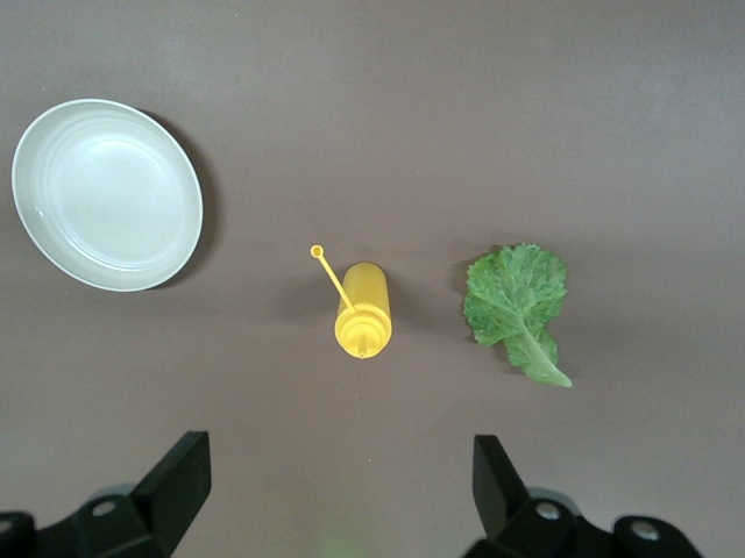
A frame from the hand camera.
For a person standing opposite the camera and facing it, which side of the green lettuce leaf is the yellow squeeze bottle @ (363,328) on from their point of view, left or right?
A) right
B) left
A)
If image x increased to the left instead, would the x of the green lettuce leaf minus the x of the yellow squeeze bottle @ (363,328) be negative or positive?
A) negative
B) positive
A)
